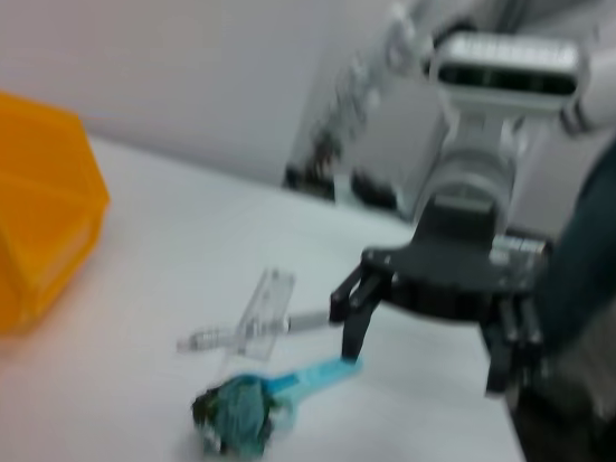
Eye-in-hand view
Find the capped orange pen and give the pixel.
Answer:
I can't see the capped orange pen here.
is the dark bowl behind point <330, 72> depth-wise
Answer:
I can't tell, because I don't see any dark bowl.
Give the pixel coordinates of a slim pen.
Answer:
<215, 337>
